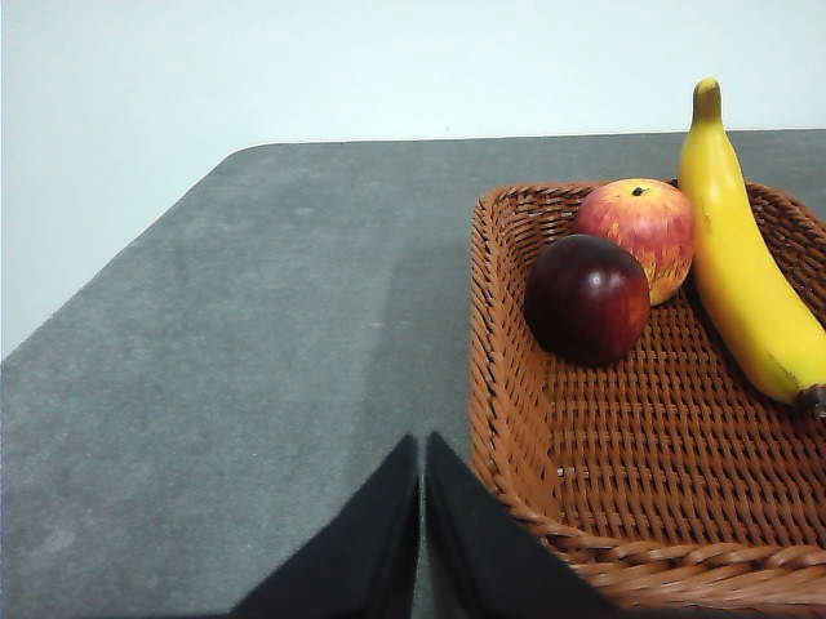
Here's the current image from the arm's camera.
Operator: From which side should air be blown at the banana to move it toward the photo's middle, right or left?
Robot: right
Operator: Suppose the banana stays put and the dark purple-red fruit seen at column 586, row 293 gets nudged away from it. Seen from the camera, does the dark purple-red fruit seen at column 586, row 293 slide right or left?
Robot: left
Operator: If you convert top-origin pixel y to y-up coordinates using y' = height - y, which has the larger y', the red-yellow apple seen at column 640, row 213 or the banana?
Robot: the red-yellow apple
